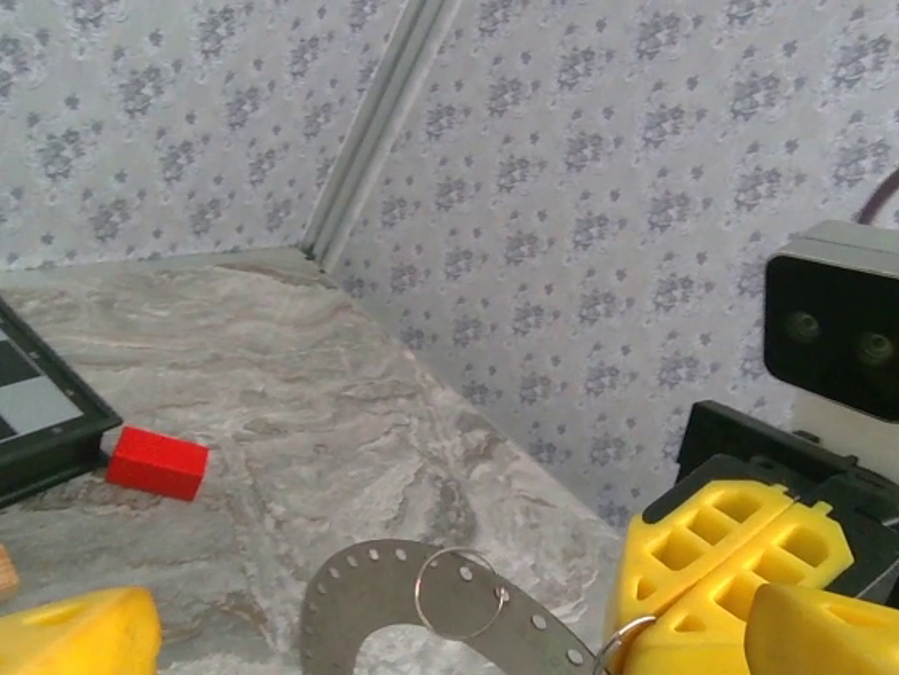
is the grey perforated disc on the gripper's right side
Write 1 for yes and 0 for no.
1

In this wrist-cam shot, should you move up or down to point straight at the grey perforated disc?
down

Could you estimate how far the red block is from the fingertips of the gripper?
38.6 centimeters

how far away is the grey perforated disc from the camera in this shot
15.3 centimeters

